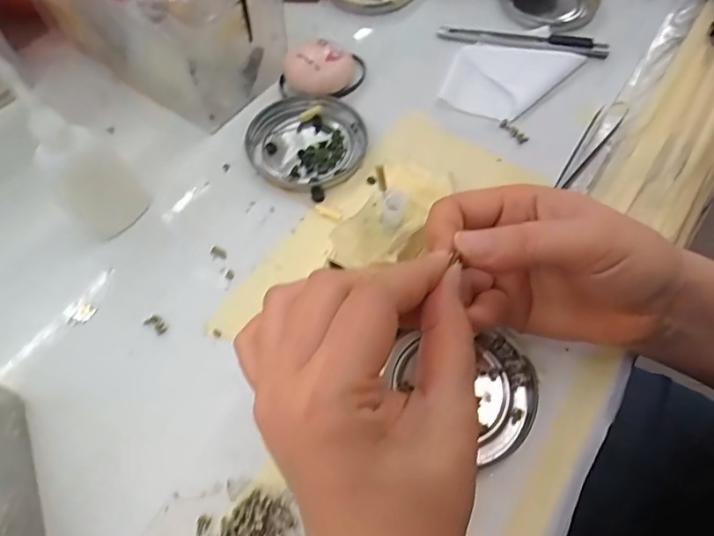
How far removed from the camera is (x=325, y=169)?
32.2 centimetres

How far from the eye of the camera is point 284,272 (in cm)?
28.7

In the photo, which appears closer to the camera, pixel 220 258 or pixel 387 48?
pixel 220 258

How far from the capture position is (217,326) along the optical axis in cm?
27.2

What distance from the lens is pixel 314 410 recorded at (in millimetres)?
142

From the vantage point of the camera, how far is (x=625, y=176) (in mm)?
316

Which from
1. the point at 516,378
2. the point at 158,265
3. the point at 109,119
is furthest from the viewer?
the point at 109,119

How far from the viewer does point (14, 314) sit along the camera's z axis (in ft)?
0.935

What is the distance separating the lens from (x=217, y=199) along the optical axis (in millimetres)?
315

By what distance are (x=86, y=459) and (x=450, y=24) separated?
0.381 m

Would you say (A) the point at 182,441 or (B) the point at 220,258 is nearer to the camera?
(A) the point at 182,441

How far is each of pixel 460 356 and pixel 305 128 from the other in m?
0.224

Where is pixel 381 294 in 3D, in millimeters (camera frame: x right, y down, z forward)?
(8, 8, 160)

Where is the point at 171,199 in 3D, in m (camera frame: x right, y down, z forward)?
(-0.120, -0.044, 0.318)

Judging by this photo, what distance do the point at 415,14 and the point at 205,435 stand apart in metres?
0.346

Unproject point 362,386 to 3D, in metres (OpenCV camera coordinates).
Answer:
(0.002, 0.035, 0.147)

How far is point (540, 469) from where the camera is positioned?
23.8 centimetres

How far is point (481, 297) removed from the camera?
0.754 ft

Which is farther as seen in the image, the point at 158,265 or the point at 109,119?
the point at 109,119

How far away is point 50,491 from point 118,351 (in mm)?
71

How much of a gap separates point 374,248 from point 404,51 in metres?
0.206

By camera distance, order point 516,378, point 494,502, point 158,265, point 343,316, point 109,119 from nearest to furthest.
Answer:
point 343,316 → point 494,502 → point 516,378 → point 158,265 → point 109,119

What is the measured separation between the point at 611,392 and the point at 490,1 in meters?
0.316
